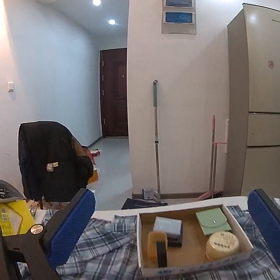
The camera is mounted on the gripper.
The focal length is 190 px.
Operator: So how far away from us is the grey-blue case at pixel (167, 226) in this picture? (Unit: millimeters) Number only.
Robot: 404
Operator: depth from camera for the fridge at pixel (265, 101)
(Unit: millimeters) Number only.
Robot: 1044
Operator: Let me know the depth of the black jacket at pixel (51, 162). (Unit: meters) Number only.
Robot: 1.356
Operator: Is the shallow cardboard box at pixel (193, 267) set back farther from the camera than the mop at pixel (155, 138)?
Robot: No.
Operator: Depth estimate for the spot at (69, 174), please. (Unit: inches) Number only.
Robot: 54.8
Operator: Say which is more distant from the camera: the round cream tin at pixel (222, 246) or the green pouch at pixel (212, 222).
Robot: green pouch
